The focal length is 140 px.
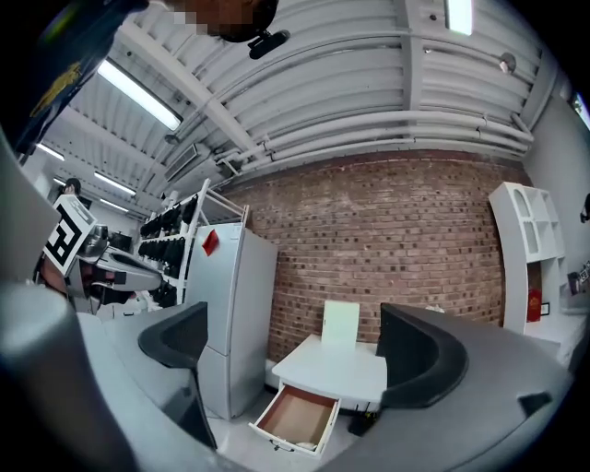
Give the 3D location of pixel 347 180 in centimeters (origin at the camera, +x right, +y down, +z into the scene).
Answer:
(50.1, -53.4, 125.6)

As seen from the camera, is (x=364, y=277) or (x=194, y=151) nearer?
(x=364, y=277)

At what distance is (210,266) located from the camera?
81.9 centimetres

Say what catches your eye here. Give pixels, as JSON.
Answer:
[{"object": "drawer", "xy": [293, 416]}]

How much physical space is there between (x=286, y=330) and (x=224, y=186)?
6.903 ft

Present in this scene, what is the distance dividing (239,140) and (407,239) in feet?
6.269

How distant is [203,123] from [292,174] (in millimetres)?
1256

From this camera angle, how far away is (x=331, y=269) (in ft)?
3.651

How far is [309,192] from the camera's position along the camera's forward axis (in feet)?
4.552

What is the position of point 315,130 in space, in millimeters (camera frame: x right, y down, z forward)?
(177, -918, 1046)

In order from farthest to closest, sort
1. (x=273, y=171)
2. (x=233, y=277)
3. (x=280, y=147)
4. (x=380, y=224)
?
1. (x=273, y=171)
2. (x=280, y=147)
3. (x=380, y=224)
4. (x=233, y=277)

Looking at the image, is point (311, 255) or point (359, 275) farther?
point (311, 255)

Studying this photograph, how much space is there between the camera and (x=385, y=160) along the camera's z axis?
1.142 meters

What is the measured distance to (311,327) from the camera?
3.403 ft

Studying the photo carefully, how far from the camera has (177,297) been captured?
2.730 feet

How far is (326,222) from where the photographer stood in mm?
1233

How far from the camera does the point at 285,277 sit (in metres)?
1.250

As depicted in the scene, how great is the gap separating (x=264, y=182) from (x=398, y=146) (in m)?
1.585
